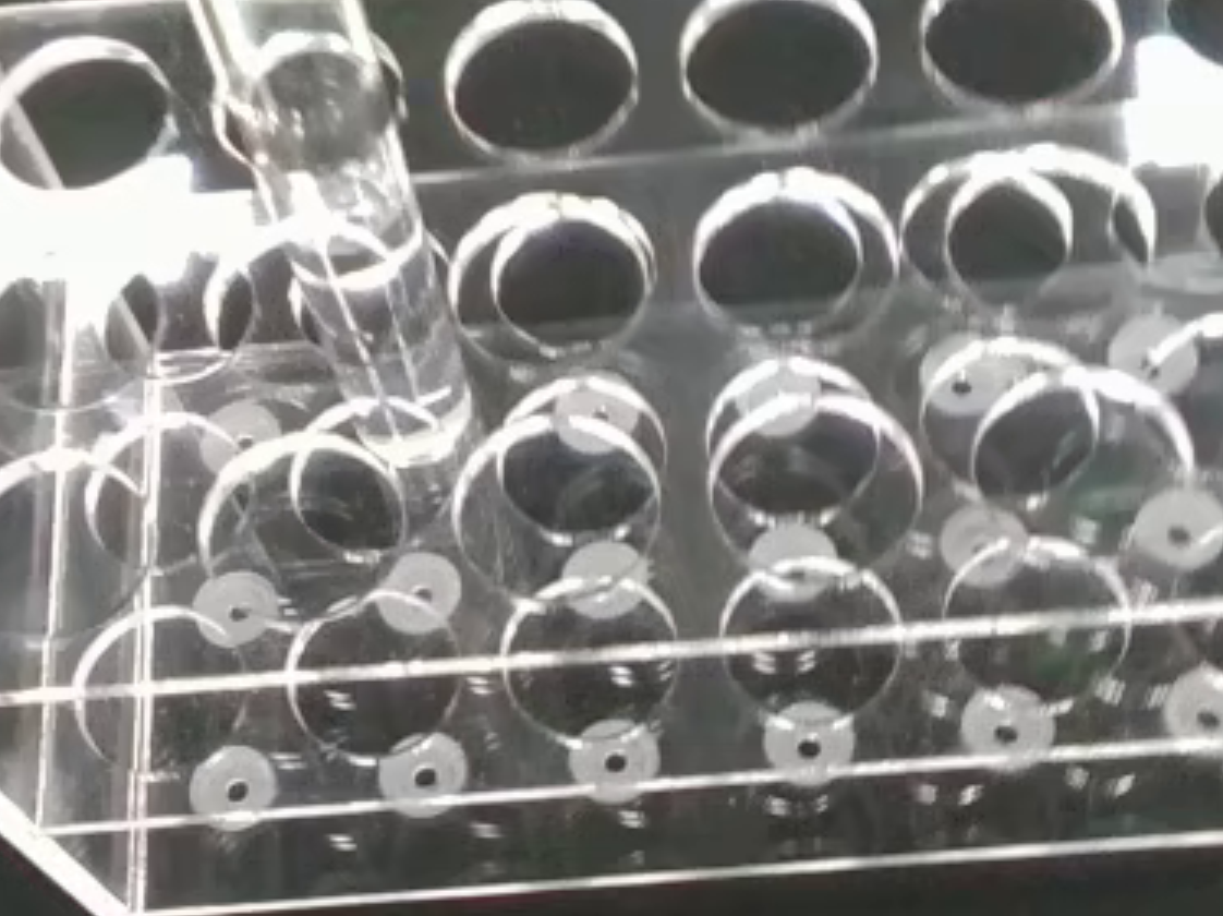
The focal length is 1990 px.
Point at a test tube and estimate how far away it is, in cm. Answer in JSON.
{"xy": [279, 11], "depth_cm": 18.7}
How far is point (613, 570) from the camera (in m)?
0.23
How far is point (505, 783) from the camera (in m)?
0.25
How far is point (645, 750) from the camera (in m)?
0.24
